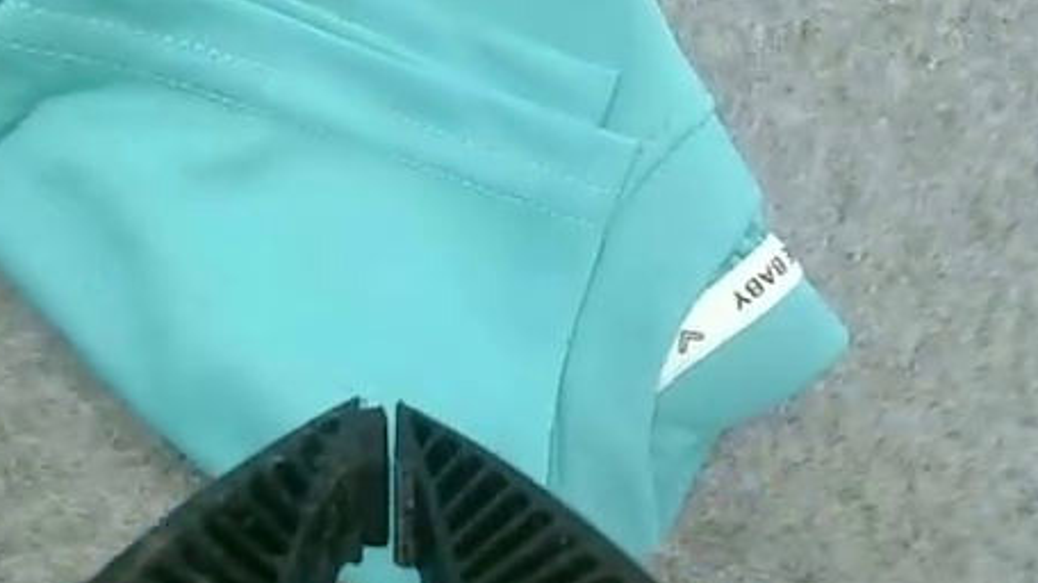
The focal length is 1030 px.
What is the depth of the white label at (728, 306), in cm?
19.1
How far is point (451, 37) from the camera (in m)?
0.188
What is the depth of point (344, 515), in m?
0.120
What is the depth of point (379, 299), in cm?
18.8
